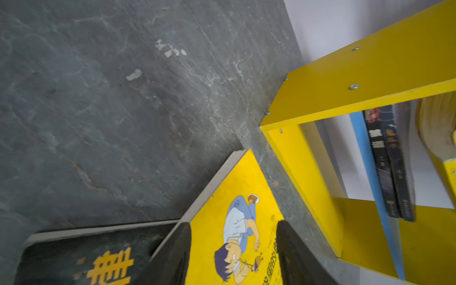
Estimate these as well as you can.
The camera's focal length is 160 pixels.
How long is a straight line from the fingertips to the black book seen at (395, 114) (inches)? 8.6 in
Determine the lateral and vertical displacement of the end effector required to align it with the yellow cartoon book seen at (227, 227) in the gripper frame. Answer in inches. left by 0.1 in; down by 2.9 in
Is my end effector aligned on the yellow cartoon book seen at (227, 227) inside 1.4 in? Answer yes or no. no
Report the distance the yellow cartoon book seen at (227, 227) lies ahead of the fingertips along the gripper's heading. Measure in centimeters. 5.8 cm
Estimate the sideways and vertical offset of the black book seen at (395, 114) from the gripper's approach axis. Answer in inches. right by 7.3 in; up by 1.2 in
